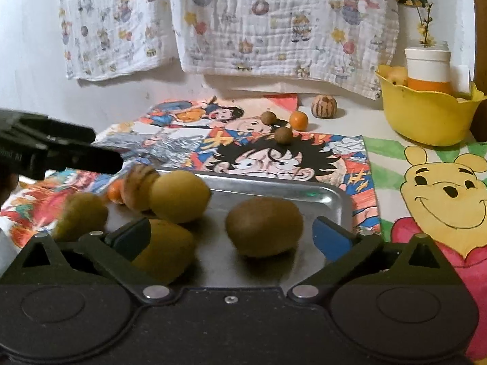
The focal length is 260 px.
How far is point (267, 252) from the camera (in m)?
0.189
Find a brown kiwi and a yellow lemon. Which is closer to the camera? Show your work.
Brown kiwi: at (264, 225), depth ≈ 18.7 cm
Yellow lemon: at (179, 195), depth ≈ 23.7 cm
Compare the depths: 18.7 < 23.7
Answer: brown kiwi
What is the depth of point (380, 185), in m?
0.259
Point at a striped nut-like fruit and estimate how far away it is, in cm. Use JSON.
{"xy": [138, 186], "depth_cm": 26.2}
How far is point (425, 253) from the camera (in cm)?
6.7
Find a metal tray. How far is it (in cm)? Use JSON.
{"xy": [327, 195], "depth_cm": 25.7}
